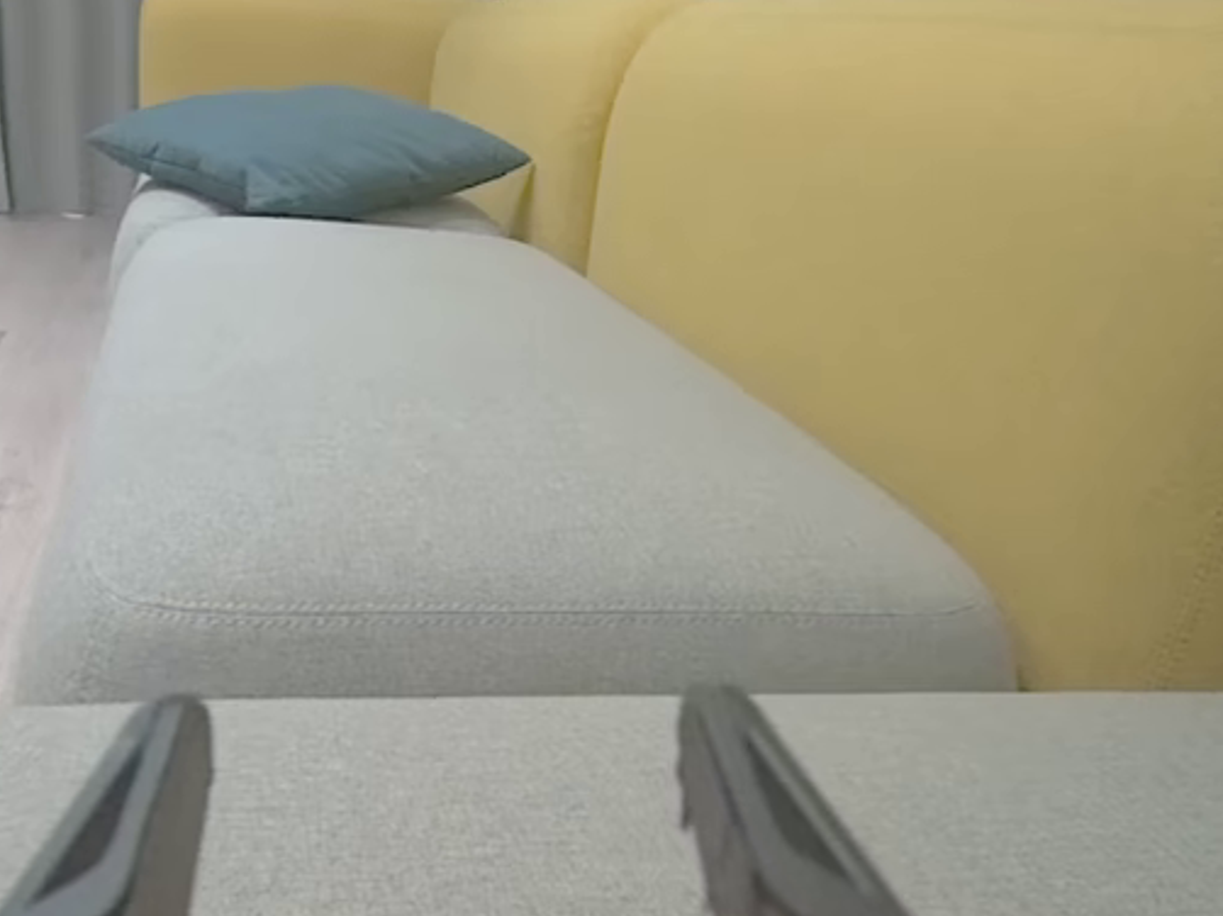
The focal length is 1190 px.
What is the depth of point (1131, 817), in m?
0.40
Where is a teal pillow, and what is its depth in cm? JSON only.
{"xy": [322, 149], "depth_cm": 160.9}
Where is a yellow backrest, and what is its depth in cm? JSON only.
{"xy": [1221, 271], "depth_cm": 60.8}
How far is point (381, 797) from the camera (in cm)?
38.6
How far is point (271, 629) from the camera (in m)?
0.59
